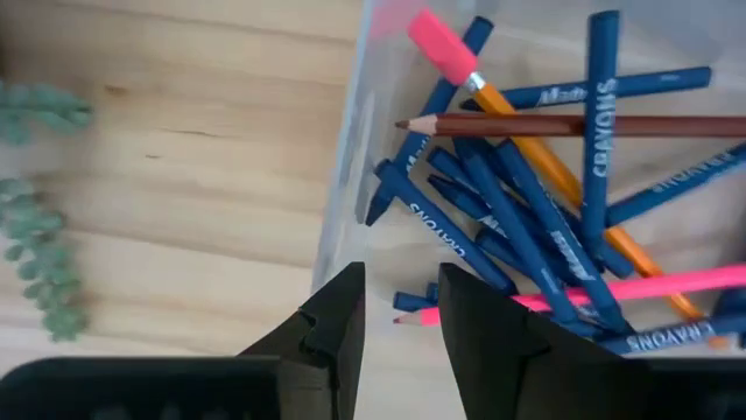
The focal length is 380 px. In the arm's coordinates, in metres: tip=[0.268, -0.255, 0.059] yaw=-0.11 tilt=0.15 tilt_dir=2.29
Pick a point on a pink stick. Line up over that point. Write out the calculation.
Pink stick: pixel (652, 288)
Going straight down, the gripper lands at: (408, 218)
Error right in the picture ≈ 0.097 m
Error up in the picture ≈ -0.020 m
Picture right, in the arm's axes = (cos(yaw), sin(yaw)) = (cos(-0.11), sin(-0.11)) = (0.994, -0.110)
Picture up, in the arm's axes = (-sin(yaw), cos(yaw)) = (0.110, 0.994)
Move = error right × picture right + error up × picture up = 0.097 × (0.994, -0.110) + (-0.020) × (0.110, 0.994) = (0.094, -0.031) m
Target = tip + move = (0.268, -0.255) + (0.094, -0.031) = (0.362, -0.286) m
Length of the move = √(0.094² + (-0.031)²) = 0.099 m
Already lined up (within 0.02 m)? 0.099 ≥ 0.02, so no
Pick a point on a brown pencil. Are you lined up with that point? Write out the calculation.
Brown pencil: pixel (560, 125)
Going straight down, the gripper lands at: (408, 218)
Error right in the picture ≈ 0.051 m
Error up in the picture ≈ 0.042 m
Picture right, in the arm's axes = (cos(yaw), sin(yaw)) = (cos(-0.11), sin(-0.11)) = (0.994, -0.110)
Picture up, in the arm's axes = (-sin(yaw), cos(yaw)) = (0.110, 0.994)
Move = error right × picture right + error up × picture up = 0.051 × (0.994, -0.110) + 0.042 × (0.110, 0.994) = (0.055, 0.036) m
Target = tip + move = (0.268, -0.255) + (0.055, 0.036) = (0.323, -0.219) m
Length of the move = √(0.055² + 0.036²) = 0.066 m
Lined up (within 0.02 m)? 0.066 ≥ 0.02, so no
